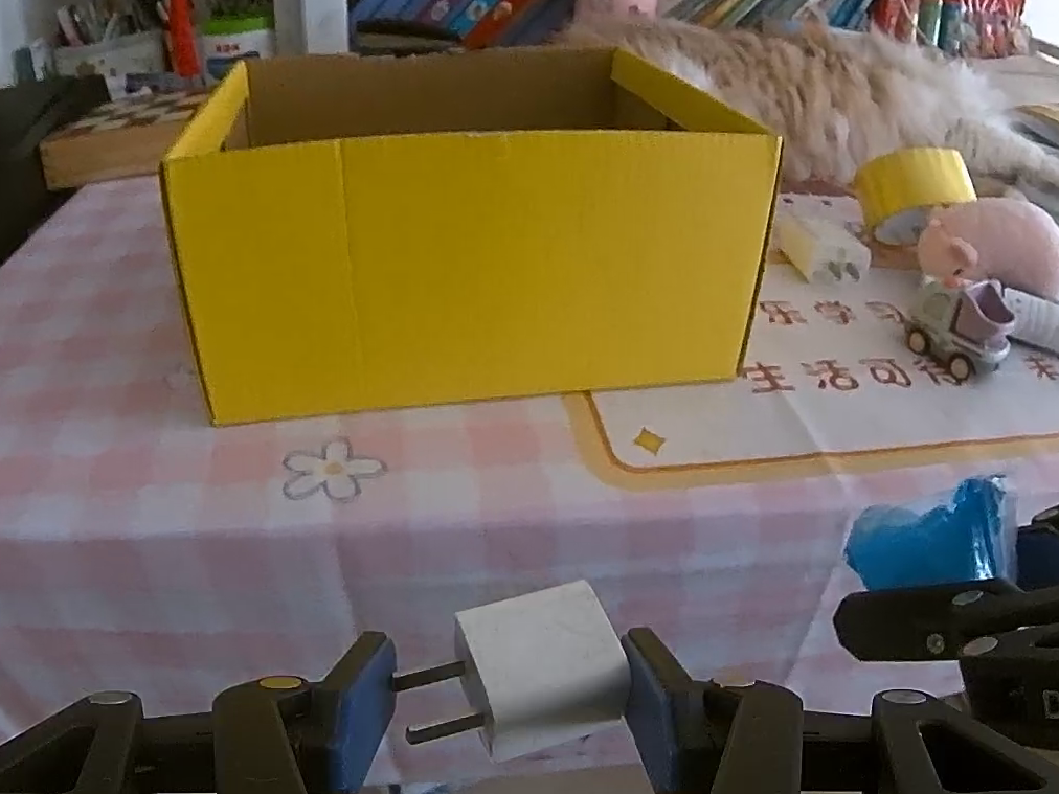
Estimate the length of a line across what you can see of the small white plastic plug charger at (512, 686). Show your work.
Actual span ≈ 2.9 cm
Opposite edges: (491, 604), (530, 753)
Apparent span = √((530 − 491)² + (753 − 604)²) = 154 px
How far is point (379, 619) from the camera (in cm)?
29.2
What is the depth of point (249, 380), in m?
0.297
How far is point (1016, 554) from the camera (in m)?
0.165
